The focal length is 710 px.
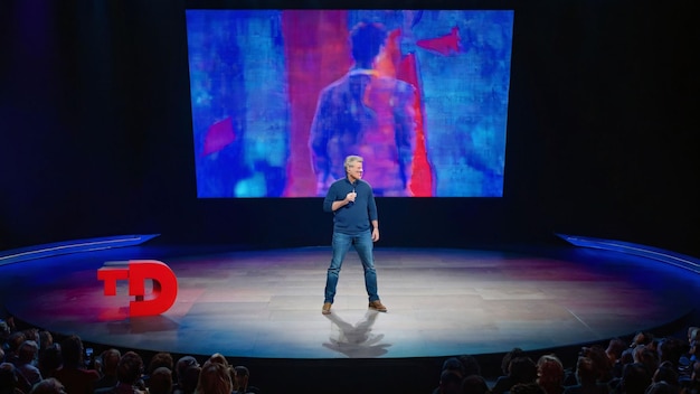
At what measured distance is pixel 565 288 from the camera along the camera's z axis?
7.81m

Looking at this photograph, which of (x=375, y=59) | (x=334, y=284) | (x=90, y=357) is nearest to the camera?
(x=90, y=357)

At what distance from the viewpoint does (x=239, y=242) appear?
37.2 ft

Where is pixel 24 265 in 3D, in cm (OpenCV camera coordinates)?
(-436, 92, 956)

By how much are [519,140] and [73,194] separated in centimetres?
679

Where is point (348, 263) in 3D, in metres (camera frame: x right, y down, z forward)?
(-0.02, 0.88, 9.42)

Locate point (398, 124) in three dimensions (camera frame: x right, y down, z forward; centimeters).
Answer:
(71, -106, 1048)

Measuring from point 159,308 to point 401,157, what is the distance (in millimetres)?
4982

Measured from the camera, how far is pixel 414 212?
11305mm

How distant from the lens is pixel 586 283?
8.05 meters

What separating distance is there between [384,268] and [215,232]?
11.2ft

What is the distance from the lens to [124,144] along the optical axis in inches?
428

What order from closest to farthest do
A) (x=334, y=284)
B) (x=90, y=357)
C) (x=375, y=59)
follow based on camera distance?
(x=90, y=357)
(x=334, y=284)
(x=375, y=59)

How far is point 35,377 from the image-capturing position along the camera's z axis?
405 cm

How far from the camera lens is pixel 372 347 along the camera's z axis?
557 cm

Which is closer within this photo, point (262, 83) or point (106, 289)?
point (106, 289)

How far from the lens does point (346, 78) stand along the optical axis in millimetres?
10438

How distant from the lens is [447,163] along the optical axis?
34.7 ft

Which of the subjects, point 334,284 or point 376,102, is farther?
point 376,102

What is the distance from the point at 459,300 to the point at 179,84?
19.2 ft

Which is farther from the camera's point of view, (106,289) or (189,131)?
(189,131)

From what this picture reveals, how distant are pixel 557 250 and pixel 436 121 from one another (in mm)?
2611

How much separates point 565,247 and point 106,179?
276 inches
